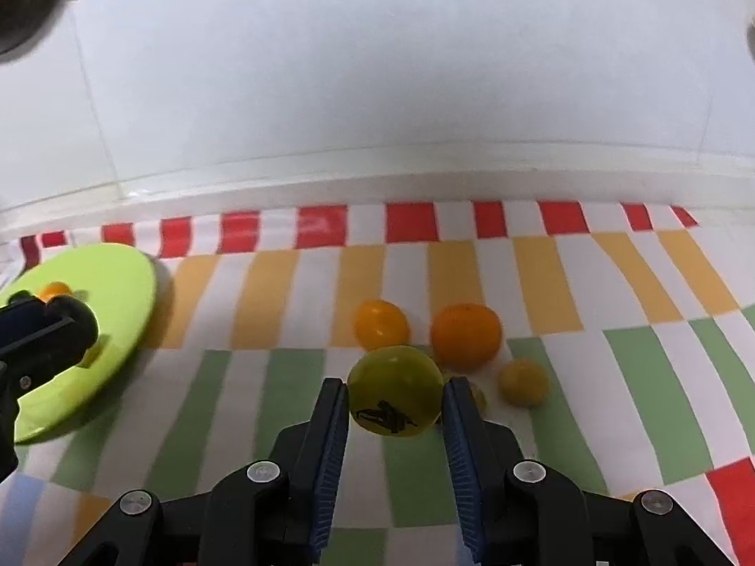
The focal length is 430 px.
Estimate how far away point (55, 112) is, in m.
0.295
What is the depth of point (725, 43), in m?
0.281
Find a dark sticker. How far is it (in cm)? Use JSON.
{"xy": [397, 419], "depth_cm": 12.1}
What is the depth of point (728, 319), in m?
0.254
